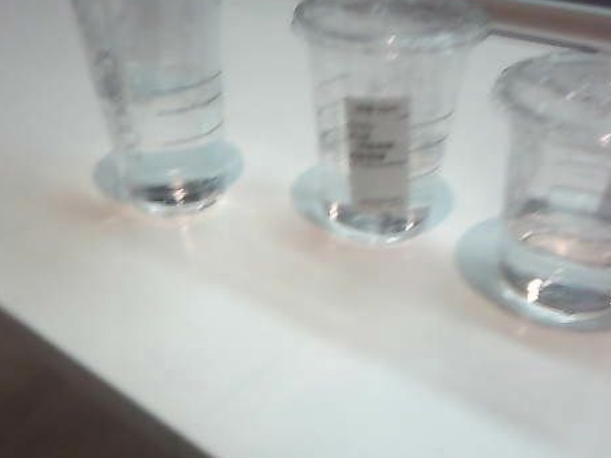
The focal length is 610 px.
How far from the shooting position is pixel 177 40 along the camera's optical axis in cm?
31.3

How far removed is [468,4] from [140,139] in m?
0.19

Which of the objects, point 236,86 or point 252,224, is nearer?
point 252,224

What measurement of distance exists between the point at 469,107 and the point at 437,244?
0.663 feet

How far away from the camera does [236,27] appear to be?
0.70 m

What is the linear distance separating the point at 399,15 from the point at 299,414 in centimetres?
19.1

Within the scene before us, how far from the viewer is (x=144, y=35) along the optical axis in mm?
306

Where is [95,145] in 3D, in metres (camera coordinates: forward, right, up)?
(0.458, -0.158, 0.063)

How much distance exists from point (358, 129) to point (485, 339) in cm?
12.0

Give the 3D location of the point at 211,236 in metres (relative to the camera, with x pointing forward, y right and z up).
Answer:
(0.359, -0.056, -0.004)

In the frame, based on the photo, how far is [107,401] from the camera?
0.863 ft

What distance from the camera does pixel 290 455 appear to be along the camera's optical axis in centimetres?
23.5

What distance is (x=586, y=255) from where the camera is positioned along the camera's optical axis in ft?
0.89

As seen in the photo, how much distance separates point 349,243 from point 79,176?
19.8cm

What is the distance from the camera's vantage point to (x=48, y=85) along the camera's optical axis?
1.826ft

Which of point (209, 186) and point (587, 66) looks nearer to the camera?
point (587, 66)

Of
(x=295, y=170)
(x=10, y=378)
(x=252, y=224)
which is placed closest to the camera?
(x=252, y=224)

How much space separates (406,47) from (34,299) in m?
0.22

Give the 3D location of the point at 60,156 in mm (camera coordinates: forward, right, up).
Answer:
(443, -179, 53)

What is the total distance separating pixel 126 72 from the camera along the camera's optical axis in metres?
0.32

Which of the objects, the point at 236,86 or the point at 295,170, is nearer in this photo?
the point at 295,170

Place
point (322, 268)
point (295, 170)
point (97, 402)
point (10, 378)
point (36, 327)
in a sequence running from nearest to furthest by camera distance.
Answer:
point (97, 402), point (36, 327), point (322, 268), point (295, 170), point (10, 378)

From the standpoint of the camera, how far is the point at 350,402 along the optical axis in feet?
0.84
